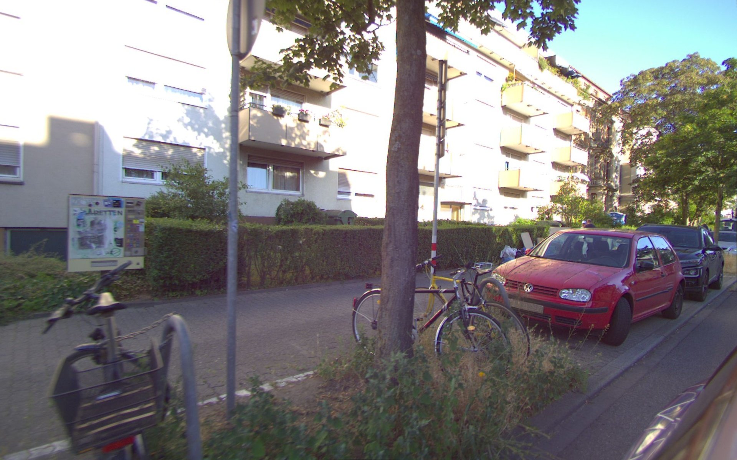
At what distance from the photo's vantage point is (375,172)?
1859 centimetres

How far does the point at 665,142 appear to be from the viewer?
599 inches

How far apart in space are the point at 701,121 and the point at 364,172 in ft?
45.0

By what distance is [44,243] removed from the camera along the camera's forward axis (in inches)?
261

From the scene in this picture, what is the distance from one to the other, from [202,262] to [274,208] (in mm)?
9120

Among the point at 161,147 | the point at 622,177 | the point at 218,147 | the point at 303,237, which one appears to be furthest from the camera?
the point at 622,177

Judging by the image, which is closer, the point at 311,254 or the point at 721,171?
the point at 311,254

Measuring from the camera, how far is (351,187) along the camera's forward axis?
17660mm

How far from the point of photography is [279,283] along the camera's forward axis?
7.24 meters

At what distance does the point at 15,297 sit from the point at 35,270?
1.21 m

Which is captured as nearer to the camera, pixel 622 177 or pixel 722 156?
pixel 722 156

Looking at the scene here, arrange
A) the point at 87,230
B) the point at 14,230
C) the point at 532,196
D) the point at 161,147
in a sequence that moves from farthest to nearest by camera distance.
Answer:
1. the point at 532,196
2. the point at 161,147
3. the point at 14,230
4. the point at 87,230

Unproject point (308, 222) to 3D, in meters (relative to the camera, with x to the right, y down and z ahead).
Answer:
(-1.17, -0.05, 8.03)

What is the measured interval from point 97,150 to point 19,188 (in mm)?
2078

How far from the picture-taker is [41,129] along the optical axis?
1042cm

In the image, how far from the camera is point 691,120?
13.6 meters

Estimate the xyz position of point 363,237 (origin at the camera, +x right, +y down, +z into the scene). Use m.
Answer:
(0.00, 0.24, 8.18)

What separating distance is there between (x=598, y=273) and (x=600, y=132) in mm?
40285

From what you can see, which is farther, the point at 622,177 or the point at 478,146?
the point at 622,177

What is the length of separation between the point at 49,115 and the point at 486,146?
22167mm

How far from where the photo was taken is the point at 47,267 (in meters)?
6.41

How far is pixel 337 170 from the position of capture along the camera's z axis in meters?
17.0

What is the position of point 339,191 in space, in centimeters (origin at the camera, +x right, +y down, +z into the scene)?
(-109, -149, 1743)
